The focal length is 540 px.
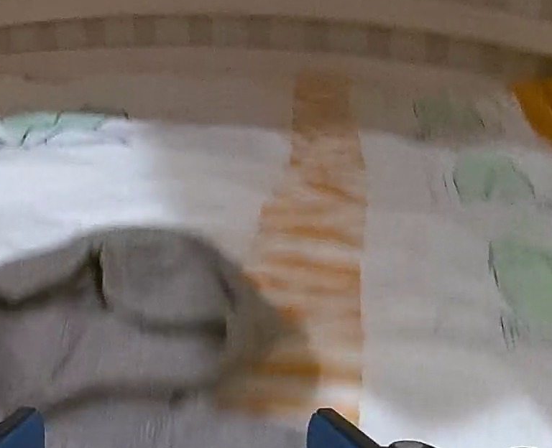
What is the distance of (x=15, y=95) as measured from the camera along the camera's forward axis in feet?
3.22

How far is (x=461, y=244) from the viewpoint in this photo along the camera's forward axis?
1.538ft

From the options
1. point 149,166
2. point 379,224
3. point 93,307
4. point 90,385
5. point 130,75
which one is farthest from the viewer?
point 130,75

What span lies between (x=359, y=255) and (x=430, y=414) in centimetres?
18.3

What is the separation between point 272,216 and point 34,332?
0.26 metres

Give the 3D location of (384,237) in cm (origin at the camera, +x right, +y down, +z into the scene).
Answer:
(9.7, 1.0, 47.3)

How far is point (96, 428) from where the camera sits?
247mm

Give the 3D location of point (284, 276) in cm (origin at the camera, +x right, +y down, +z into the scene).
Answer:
(0.7, 4.0, 41.8)

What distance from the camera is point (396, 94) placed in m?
0.95

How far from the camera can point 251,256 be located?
0.44 m

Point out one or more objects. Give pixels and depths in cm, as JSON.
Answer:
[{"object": "bed", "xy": [424, 327], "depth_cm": 35.6}, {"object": "headboard", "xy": [244, 18], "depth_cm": 105.0}]

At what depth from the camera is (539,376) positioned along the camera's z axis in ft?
1.02

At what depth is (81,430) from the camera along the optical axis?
24.5cm

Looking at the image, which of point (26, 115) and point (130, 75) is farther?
point (130, 75)

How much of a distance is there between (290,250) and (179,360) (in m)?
0.20

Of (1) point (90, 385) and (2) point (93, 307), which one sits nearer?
(1) point (90, 385)

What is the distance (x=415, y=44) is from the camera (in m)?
1.03

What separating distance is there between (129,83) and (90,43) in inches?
9.10
